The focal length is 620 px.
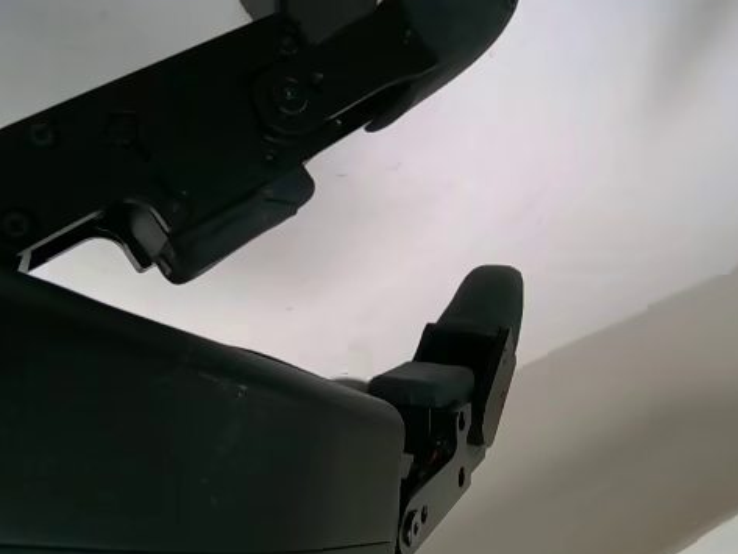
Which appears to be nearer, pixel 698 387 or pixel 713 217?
pixel 713 217

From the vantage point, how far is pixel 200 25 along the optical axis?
212 mm

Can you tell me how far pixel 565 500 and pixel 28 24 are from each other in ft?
3.17

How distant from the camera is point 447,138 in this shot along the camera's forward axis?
32.8 centimetres

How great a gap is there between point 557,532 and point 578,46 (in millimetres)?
802

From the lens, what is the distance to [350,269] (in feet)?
1.27

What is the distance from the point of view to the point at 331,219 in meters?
0.34

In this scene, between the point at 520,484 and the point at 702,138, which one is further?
the point at 520,484

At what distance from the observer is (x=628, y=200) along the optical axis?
0.50 m

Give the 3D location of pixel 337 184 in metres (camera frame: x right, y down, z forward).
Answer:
(-0.016, -0.048, 0.316)

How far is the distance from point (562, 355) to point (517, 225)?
382 mm

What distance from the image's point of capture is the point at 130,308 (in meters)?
0.32

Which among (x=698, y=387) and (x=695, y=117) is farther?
(x=698, y=387)

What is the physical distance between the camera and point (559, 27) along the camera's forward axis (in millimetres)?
301

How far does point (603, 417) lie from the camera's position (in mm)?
1011

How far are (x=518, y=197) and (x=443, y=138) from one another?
4.32 inches

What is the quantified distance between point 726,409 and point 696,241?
1.536ft

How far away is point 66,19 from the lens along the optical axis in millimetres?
189

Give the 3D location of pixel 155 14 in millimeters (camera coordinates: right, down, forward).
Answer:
(-72, -89, 202)

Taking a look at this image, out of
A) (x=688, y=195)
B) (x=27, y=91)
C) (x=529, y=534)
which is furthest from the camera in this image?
(x=529, y=534)

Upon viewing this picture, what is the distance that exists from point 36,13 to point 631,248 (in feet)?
1.80

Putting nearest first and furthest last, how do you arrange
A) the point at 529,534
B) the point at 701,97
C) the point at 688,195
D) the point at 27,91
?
the point at 27,91 → the point at 701,97 → the point at 688,195 → the point at 529,534

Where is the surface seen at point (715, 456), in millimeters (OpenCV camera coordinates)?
(543, 281, 975)
